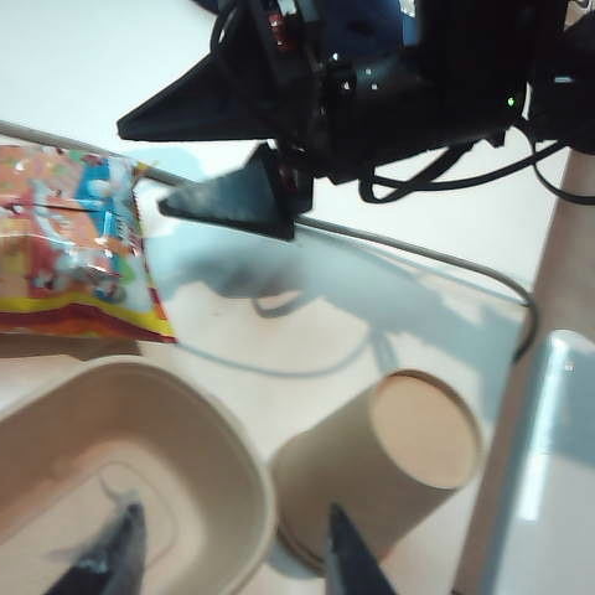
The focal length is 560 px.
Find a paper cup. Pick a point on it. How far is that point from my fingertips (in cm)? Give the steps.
Where the fingertips would meet: pixel (233, 524), depth ≈ 9.5 cm
Paper cup: pixel (399, 446), depth ≈ 22.5 cm
Ahead = object depth − fingertip depth = 22.5 − 9.5 = 13.0 cm
Right of the fingertips ≈ 5.4 cm
Down from the fingertips ≈ 2.1 cm
Total distance = √(ahead² + right² + down²) = √(13.0² + 5.4² + 2.1²) = 14.2 cm
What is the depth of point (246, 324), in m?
0.357
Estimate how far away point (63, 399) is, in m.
0.243
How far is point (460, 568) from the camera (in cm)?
32.1
